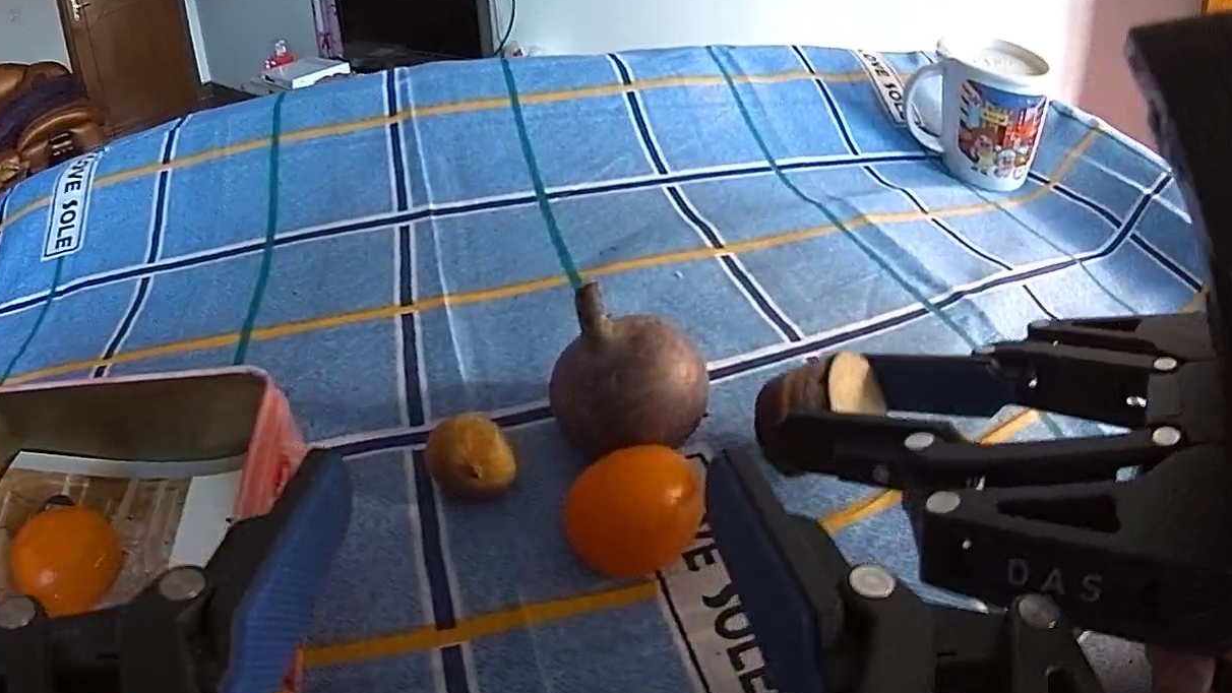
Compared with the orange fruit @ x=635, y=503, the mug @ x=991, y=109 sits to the right in the photo.
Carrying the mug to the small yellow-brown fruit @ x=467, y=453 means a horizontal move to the left in the frame.
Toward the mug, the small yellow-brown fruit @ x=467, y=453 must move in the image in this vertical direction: up.
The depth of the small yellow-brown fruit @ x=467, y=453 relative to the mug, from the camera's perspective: closer.
